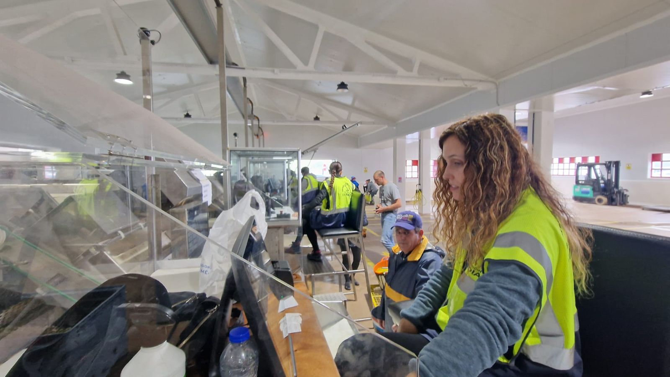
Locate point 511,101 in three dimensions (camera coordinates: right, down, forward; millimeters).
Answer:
(2373, -1168, 3730)

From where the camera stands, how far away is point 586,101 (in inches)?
147

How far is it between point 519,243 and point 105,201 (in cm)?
107

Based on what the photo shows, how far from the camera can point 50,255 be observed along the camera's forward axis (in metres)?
0.61

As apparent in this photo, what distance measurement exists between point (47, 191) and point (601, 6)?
3.59 m

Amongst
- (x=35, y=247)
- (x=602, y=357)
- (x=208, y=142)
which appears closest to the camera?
(x=35, y=247)

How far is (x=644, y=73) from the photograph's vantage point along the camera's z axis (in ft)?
8.64

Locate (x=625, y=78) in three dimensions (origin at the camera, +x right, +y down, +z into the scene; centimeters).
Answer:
(294, -111, 280)

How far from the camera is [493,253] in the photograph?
2.19 feet

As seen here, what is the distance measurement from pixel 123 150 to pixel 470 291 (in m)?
0.99

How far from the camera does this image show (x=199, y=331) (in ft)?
2.29

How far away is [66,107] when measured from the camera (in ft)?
1.56

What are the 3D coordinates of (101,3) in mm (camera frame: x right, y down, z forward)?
(-899, -711, 1063)

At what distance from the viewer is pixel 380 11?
2.92 m

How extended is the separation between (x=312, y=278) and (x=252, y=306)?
2.15 metres

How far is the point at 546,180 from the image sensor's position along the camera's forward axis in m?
0.86

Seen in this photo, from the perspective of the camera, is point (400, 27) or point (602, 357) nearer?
point (602, 357)

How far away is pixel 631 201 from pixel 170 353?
1436 centimetres

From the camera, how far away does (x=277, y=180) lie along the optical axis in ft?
11.5

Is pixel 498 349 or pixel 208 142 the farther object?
pixel 208 142

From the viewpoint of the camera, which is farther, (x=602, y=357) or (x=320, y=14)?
(x=320, y=14)

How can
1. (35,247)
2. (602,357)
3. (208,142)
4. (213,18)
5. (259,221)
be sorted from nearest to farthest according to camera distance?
(35,247), (602,357), (259,221), (213,18), (208,142)

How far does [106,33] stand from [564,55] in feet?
13.1
